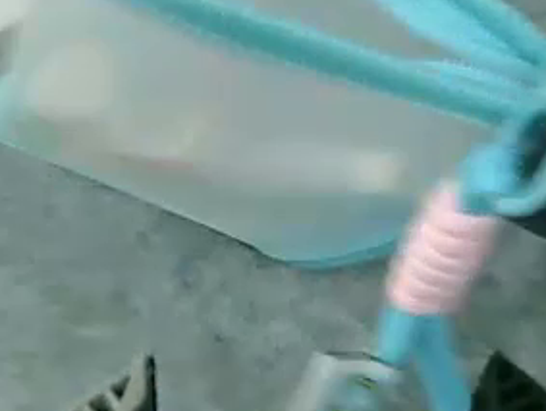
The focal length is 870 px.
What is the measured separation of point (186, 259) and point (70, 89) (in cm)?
12.3

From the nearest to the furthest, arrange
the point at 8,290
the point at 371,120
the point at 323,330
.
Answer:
the point at 323,330 → the point at 8,290 → the point at 371,120

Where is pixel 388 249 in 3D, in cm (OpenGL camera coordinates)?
(4.2, -1.6, -32.0)

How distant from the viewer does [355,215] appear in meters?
0.334

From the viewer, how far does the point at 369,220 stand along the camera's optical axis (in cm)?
33.2

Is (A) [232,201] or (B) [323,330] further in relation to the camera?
(A) [232,201]

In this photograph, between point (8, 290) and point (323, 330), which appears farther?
point (8, 290)

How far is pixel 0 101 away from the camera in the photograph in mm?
407

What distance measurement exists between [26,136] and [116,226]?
0.078m

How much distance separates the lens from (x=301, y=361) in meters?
0.290

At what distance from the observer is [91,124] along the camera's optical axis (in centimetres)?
38.6

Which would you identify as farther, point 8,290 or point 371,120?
point 371,120

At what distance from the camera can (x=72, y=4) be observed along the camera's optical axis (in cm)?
44.8

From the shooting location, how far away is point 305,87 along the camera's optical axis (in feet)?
1.244

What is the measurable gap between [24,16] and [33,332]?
0.672 feet

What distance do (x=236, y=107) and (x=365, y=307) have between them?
0.389 ft

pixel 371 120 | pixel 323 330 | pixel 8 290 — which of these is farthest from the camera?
pixel 371 120

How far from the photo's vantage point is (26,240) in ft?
1.128

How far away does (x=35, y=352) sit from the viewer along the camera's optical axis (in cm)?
30.6

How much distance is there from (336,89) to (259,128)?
3.8cm

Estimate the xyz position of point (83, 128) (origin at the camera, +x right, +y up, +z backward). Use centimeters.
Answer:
(-8.4, 3.4, -38.5)

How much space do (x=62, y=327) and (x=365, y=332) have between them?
10.8 cm

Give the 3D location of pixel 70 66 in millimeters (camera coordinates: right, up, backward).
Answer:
(-96, 66, -414)
